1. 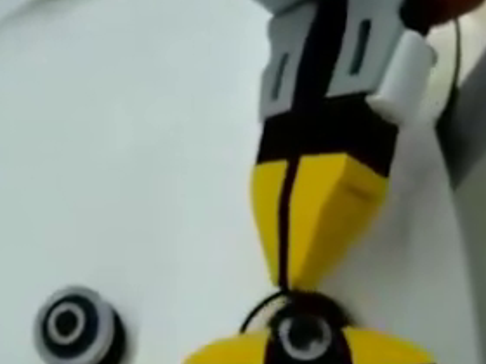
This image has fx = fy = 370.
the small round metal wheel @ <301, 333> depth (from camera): 12.6 cm
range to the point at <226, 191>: 20.9 cm
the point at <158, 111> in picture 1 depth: 27.5 cm
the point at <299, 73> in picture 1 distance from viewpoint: 14.8 cm
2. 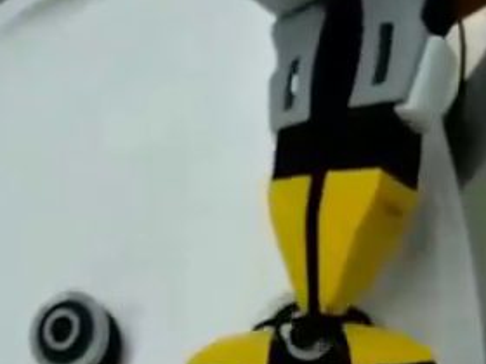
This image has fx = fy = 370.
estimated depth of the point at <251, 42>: 33.1 cm
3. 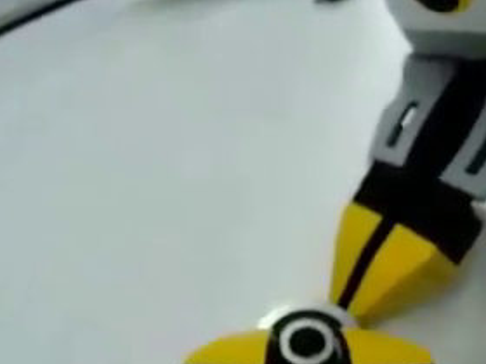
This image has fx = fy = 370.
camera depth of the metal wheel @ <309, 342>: 11.4 cm
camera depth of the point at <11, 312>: 16.3 cm
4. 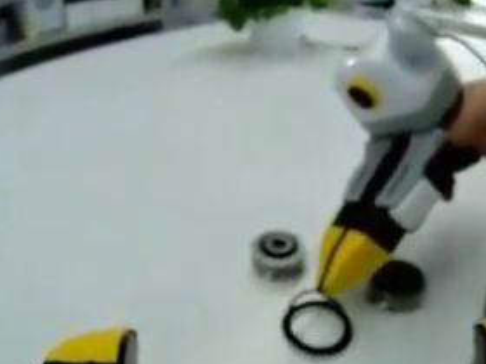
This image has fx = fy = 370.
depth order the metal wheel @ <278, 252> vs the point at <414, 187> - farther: the metal wheel @ <278, 252>
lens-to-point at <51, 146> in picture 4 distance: 49.1 cm
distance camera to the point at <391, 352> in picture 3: 8.8 cm
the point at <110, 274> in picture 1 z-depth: 17.9 cm
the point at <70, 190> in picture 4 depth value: 39.2 cm
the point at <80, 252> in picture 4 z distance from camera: 30.4 cm
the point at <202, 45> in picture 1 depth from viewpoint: 35.1 cm
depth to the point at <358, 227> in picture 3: 15.0 cm
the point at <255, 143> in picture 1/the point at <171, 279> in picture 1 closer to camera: the point at <171, 279> in picture 1
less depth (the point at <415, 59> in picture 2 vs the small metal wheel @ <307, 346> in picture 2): the point at <415, 59> in picture 2
